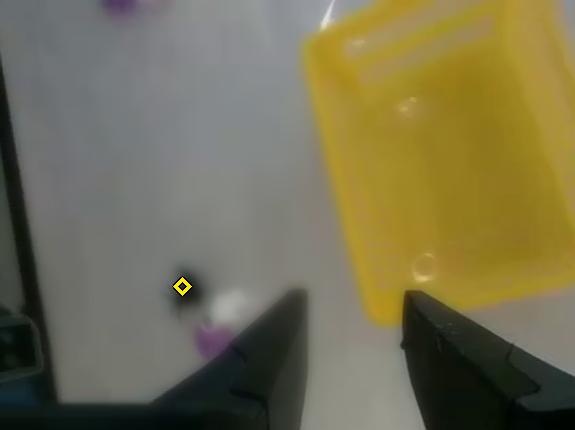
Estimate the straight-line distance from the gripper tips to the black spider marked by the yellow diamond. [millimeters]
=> 228mm.
